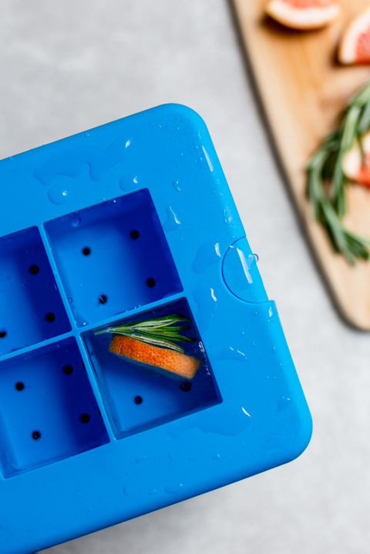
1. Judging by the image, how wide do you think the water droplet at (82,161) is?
15 mm
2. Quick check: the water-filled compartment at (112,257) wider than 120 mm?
No
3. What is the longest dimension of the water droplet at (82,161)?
39 mm
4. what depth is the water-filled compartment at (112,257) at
267 mm
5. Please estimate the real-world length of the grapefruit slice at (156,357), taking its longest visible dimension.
38 mm
